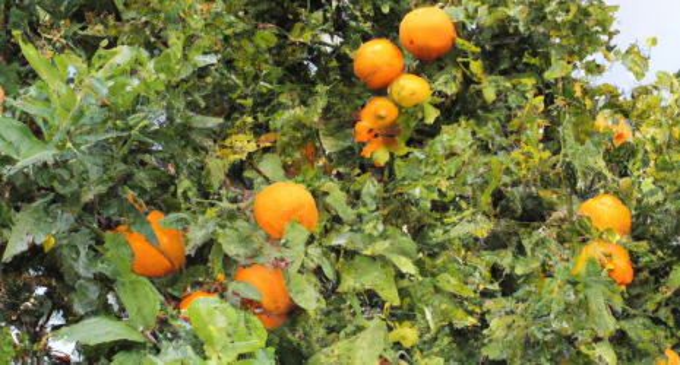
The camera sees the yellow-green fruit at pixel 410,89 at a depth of 39.2 inches.
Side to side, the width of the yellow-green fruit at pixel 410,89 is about 2.1 inches.
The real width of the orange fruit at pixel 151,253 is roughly 2.6 inches.
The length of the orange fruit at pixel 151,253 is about 3.8 inches.
